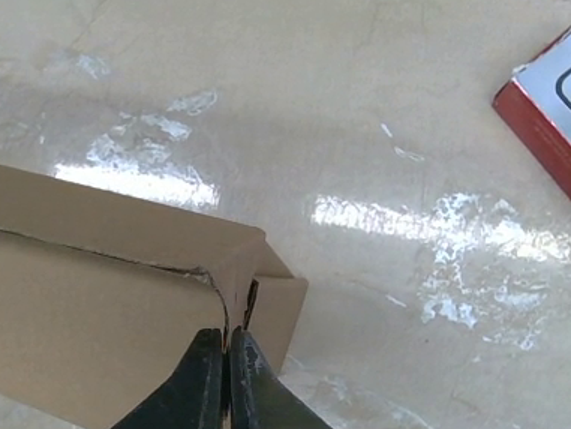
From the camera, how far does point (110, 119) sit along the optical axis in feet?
1.234

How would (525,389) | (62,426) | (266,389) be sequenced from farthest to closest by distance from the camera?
(62,426) > (525,389) > (266,389)

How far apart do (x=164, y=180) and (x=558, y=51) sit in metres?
0.225

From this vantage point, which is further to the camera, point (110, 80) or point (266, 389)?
point (110, 80)

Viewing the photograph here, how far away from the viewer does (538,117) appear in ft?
1.016

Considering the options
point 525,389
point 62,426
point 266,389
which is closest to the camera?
point 266,389

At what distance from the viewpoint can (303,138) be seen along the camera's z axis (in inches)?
14.16

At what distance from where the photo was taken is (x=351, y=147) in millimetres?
356

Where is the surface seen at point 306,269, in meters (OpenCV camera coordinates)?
(0.012, 0.033, 0.351)

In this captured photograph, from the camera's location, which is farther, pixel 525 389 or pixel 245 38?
pixel 245 38

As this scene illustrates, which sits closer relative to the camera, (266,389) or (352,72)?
(266,389)

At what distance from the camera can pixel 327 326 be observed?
346mm

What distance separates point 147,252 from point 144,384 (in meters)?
0.040

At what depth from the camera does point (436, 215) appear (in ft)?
1.134

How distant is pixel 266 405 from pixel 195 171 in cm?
28.4

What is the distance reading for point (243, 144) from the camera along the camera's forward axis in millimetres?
364

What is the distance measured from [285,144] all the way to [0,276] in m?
0.212

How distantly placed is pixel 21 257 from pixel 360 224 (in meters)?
0.215

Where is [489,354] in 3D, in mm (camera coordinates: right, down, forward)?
(114, 79, 334)

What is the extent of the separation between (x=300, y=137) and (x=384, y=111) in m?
0.050

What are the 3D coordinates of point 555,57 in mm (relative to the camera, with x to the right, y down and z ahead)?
(131, -76, 308)

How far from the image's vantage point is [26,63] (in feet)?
1.272

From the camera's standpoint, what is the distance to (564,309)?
332mm
